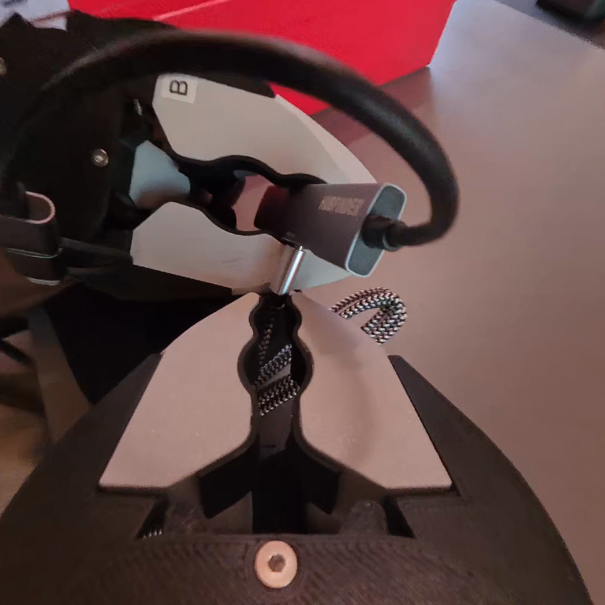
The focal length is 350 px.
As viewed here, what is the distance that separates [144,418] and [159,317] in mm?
131

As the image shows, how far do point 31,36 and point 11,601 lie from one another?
0.505ft

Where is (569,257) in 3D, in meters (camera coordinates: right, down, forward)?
(0.171, -0.028, 0.246)

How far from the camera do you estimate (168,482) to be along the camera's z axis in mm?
61

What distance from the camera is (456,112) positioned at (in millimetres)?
333

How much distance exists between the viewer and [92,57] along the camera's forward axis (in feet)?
0.198

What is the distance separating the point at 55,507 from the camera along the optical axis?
0.181 ft

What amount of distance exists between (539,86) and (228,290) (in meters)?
0.380

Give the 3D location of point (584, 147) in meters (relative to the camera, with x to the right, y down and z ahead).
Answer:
(0.221, -0.121, 0.307)

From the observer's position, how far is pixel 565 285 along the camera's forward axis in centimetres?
23.5

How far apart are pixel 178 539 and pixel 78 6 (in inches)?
18.11

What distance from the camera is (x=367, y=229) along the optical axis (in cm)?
9.3

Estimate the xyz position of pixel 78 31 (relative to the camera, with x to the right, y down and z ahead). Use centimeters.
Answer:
(-7.5, -8.9, 11.7)

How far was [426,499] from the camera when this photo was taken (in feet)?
0.207

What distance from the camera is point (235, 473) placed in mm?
68

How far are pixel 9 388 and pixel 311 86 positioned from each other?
24.6 centimetres

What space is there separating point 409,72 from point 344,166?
301 millimetres

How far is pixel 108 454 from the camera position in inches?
2.55
